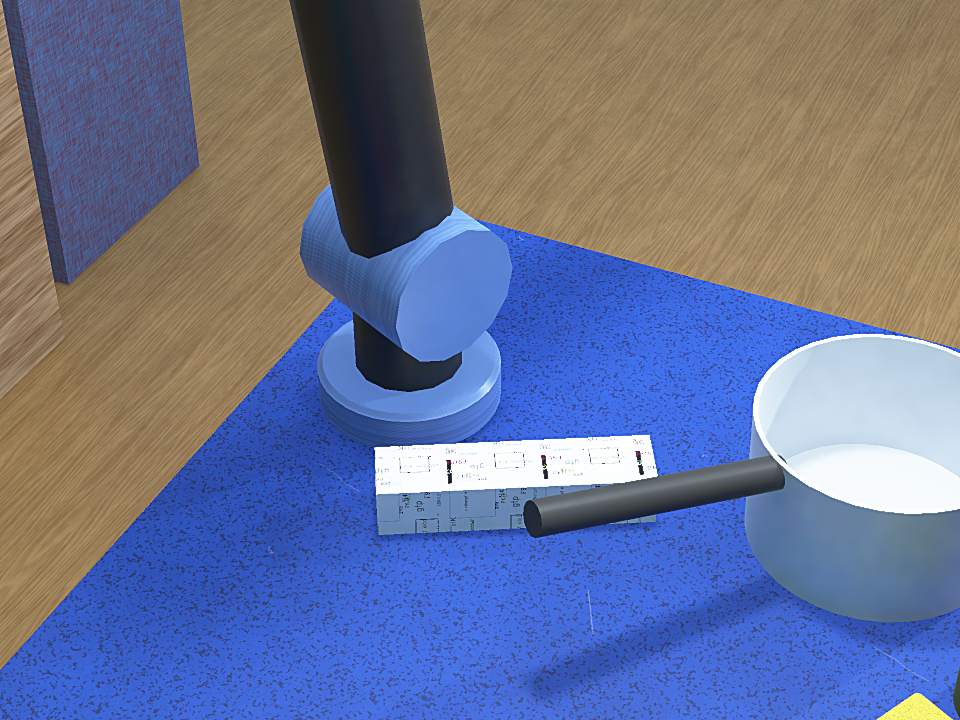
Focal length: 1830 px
What's the camera's distance to the pot @ (846, 445)?
=> Its depth is about 1.25 m.
So is the box @ (497, 479) further from the camera than 0.9 m, would you say?
=> yes
In this picture, how far from the camera is the spot at pixel (396, 602)?
=> 1.15 m.
How far apart, point to point, are the box @ (497, 479) and the spot at pixel (396, 602)?
=> That's roughly 0.10 m.
Could you figure out which of the spot at pixel (723, 347) and the spot at pixel (902, 60) is farther away?
=> I think the spot at pixel (902, 60).
How far from the camera would you say the spot at pixel (421, 124) is?
=> Around 1.12 m.
